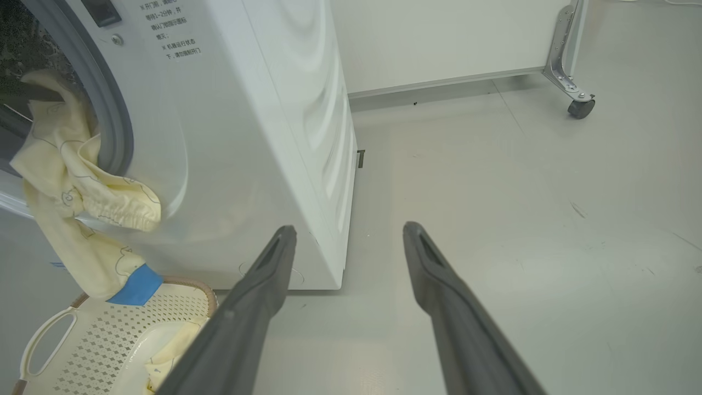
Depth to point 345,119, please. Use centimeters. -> 62.0 centimeters
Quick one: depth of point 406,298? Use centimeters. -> 47.2 centimeters
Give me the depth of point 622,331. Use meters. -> 0.373 meters
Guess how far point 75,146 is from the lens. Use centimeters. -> 30.8 centimeters
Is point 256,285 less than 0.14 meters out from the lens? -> yep
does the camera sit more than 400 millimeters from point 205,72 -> nope
